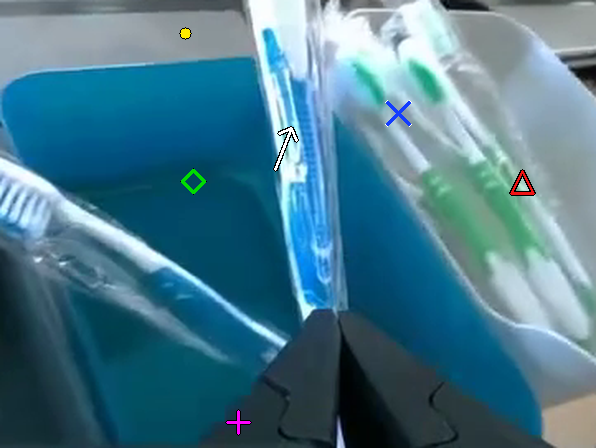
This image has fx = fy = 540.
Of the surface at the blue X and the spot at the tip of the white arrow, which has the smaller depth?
the spot at the tip of the white arrow
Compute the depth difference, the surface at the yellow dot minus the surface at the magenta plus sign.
roughly 1.717 m
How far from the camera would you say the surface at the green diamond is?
roughly 0.262 m
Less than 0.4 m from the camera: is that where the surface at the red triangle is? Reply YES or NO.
YES
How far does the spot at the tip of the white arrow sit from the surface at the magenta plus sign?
roughly 0.072 m
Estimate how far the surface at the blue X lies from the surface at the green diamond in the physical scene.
roughly 0.102 m
